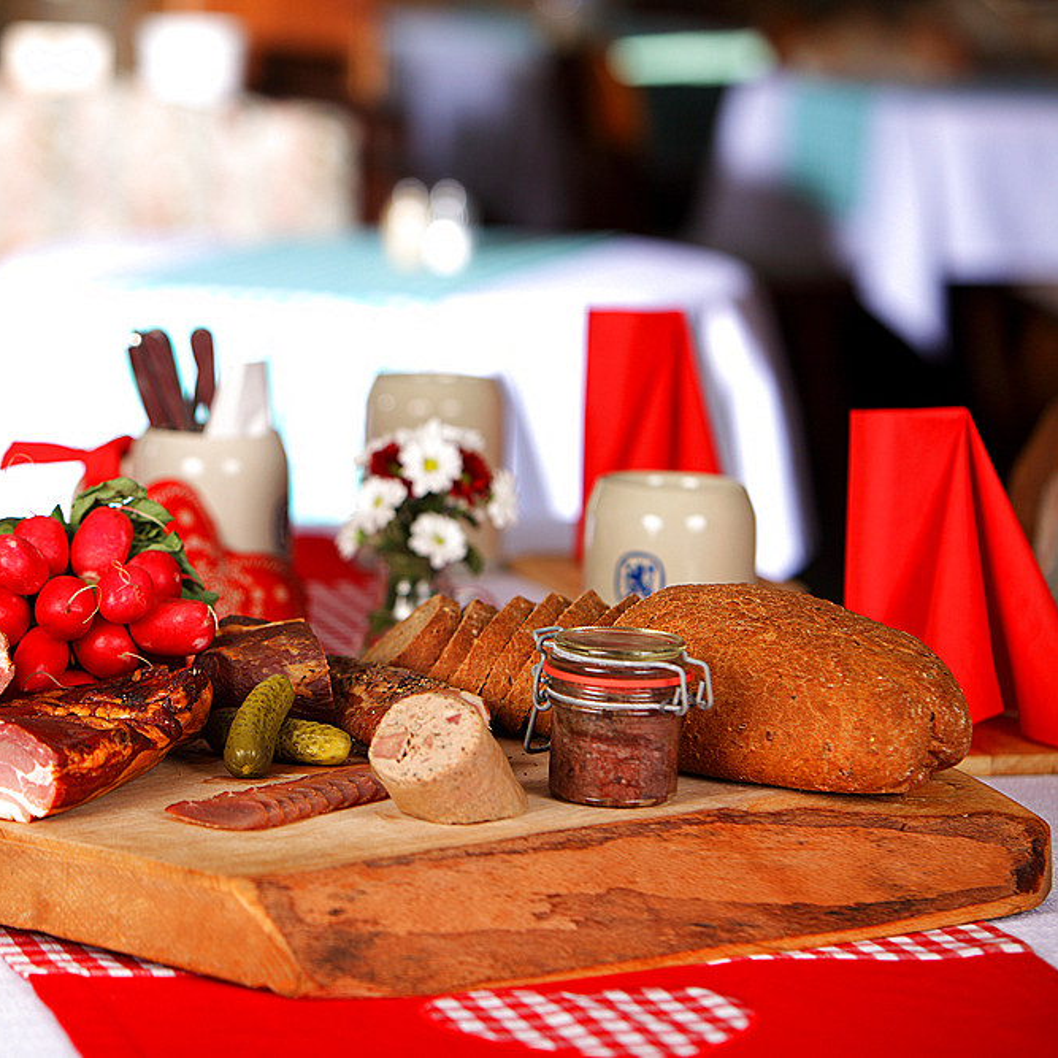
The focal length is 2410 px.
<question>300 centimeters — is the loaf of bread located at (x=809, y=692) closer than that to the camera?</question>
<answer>Yes</answer>
